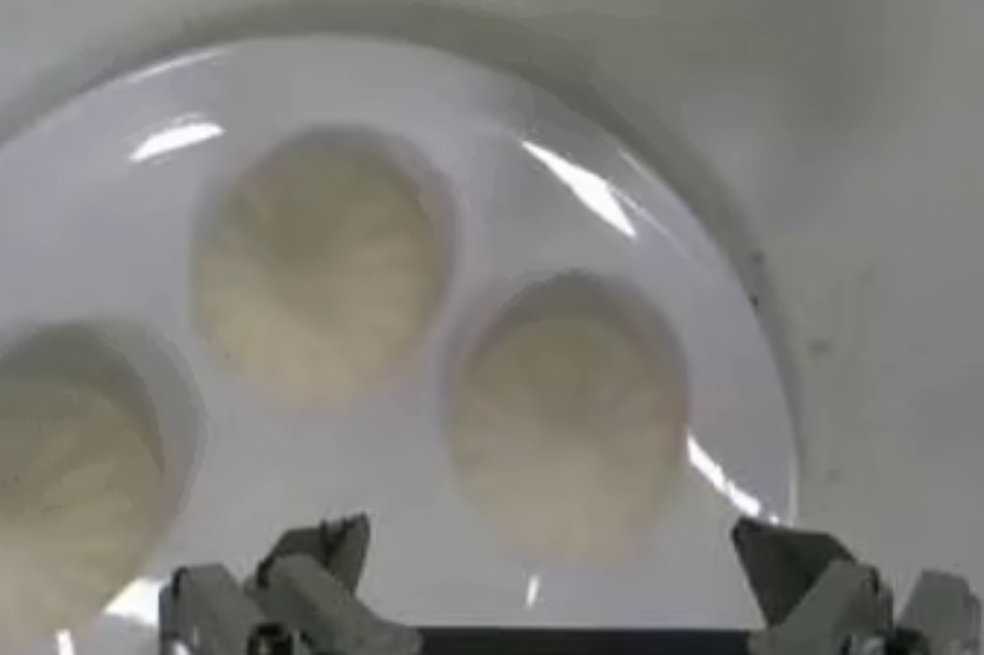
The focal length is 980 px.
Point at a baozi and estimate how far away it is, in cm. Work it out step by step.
Position in the image: (568, 412)
Edge pixels: (482, 509), (665, 327)
Size in pixels = sqrt((665 - 482)**2 + (509 - 327)**2) = 258 px
Actual size ~ 9.0 cm
Distance = focal length * actual size / size in pixels = 980 * 9.0 / 258 = 34.2 cm
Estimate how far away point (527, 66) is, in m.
0.352
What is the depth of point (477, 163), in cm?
33.4
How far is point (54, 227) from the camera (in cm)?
31.4
